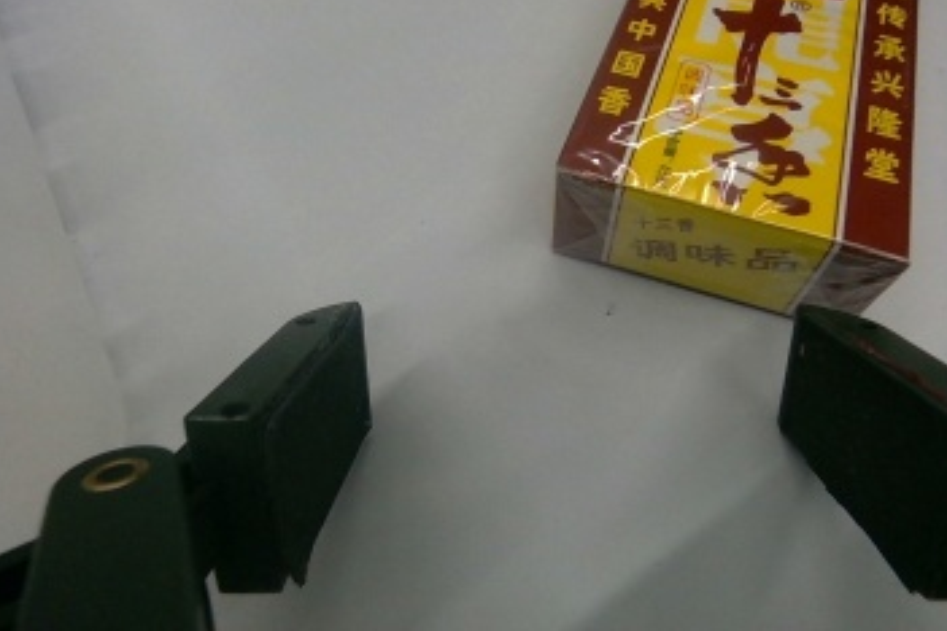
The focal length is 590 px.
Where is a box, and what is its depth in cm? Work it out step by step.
Position in the image: (735, 165)
Endpoints: (568, 139), (911, 151)
Size in pixels = sqrt((911 - 568)**2 + (151 - 139)**2) = 343 px
True size ~ 6.0 cm
Depth = focal length * true size / size in pixels = 590 * 6.0 / 343 = 10.3 cm
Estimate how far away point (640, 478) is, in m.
0.10
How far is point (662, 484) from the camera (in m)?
0.10
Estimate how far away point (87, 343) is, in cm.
11.3
